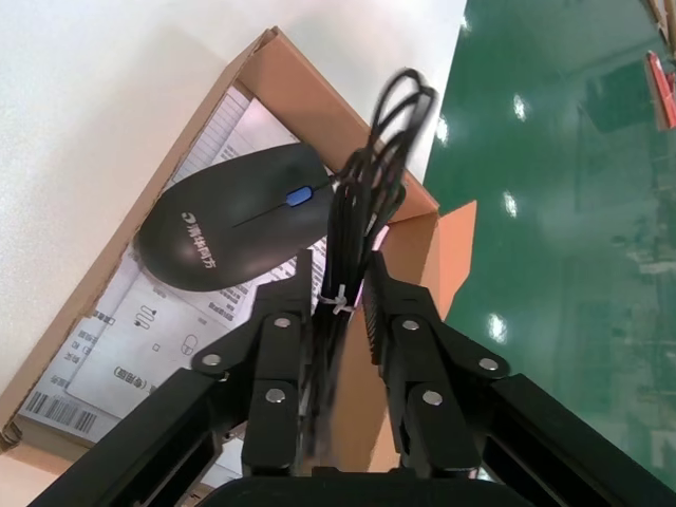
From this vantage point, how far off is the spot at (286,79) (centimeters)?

27.1 cm.

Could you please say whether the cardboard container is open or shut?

The cardboard container is open.

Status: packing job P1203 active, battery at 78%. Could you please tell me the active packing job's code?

P1203

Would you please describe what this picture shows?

A black gripper is holding a bundled black cable above a cardboard box that contains a computer mouse and printed papers, with a green floor visible beside the white table.

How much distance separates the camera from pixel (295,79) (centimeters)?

27.0 cm.

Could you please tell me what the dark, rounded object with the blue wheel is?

It is a computer mouse.

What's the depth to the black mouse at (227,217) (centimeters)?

21.8 cm.

